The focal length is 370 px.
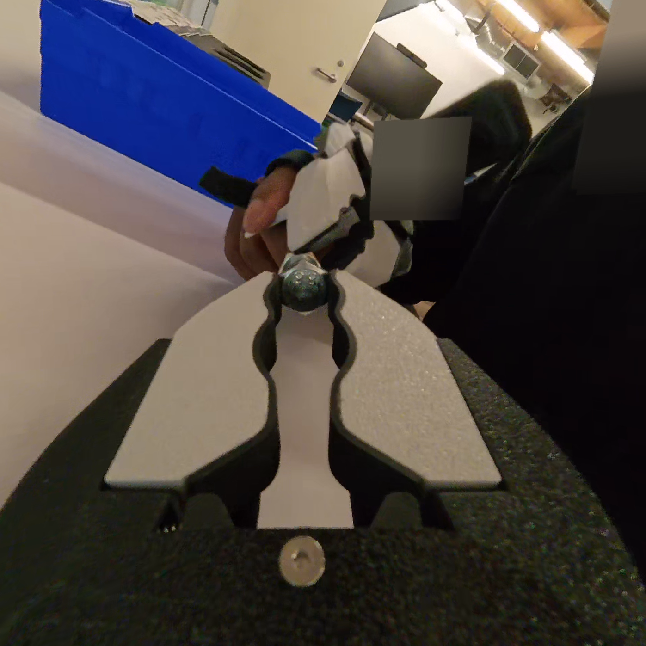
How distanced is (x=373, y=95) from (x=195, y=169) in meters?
5.341

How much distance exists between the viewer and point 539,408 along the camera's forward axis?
0.893ft

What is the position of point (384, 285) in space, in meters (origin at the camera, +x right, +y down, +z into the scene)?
(0.071, -0.046, 0.441)

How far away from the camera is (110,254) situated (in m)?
0.241

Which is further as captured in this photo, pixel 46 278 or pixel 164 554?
pixel 46 278

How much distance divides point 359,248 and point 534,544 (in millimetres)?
135

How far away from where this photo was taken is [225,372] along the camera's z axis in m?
0.085

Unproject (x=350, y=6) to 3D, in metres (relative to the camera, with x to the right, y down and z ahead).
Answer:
(0.165, -1.986, 2.260)

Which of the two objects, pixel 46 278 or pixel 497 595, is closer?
pixel 497 595

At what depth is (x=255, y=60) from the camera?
2.394 m

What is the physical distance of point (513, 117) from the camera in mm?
204

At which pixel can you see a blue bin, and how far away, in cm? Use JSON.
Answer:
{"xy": [150, 95], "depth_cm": 32.1}

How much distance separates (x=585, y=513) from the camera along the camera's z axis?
0.063 metres

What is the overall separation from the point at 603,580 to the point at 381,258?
0.492 feet

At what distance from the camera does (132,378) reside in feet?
0.269

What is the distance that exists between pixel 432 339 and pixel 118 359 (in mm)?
160

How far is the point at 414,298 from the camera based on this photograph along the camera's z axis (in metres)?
0.449
